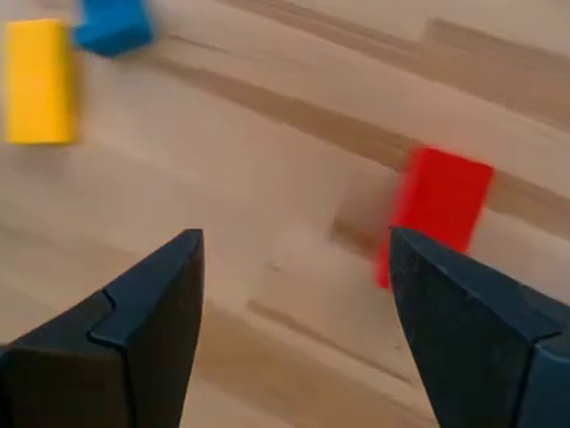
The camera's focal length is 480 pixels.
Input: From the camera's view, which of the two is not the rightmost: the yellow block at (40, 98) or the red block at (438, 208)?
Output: the yellow block
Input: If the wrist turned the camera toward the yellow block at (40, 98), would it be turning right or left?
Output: left
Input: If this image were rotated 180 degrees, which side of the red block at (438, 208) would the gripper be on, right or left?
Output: right
